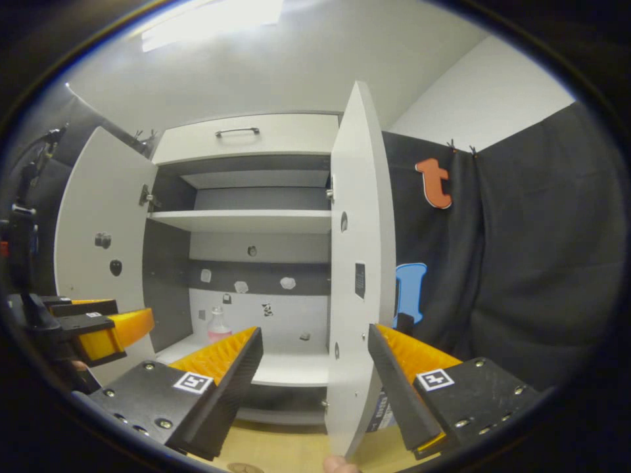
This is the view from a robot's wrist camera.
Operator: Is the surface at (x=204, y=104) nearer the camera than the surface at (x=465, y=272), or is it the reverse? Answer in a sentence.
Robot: The surface at (x=465, y=272) is closer.
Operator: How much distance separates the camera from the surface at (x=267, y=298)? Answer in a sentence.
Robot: I'd estimate 0.697 m.
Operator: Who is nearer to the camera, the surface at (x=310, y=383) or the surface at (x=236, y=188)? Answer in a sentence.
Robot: The closer one is the surface at (x=310, y=383).
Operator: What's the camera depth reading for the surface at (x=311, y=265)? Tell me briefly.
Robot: Somewhere near 0.724 m.
